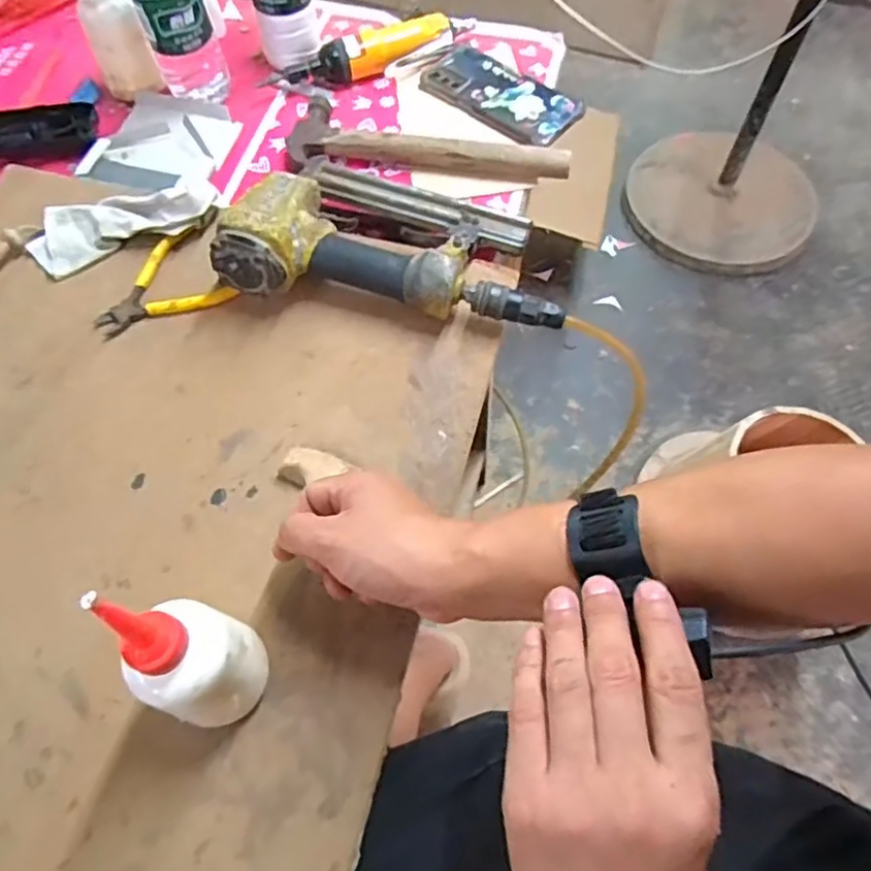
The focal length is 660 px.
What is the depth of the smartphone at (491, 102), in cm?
68.4
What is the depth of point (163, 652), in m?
0.336
